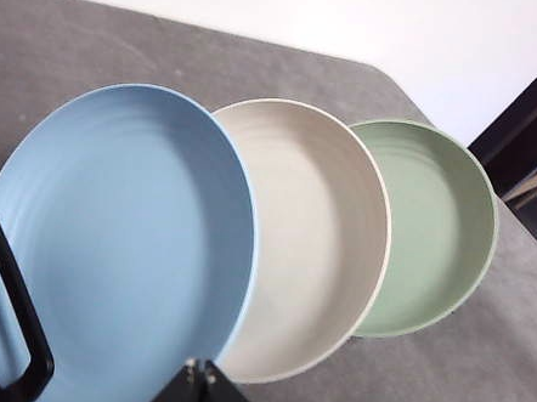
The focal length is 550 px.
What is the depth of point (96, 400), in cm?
31.2
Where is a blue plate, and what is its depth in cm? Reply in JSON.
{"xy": [122, 203], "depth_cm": 34.4}
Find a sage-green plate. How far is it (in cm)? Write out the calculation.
Pixel: (437, 185)
Edge pixels: (423, 125), (428, 324)
Apparent size = sqrt((428 - 423)^2 + (324 - 125)^2) = 199 px
Real size: about 18.0 cm
Depth = focal length * real size / apparent size = 550 * 18.0 / 199 = 49.7 cm
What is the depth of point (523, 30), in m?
1.164
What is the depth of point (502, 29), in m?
1.135
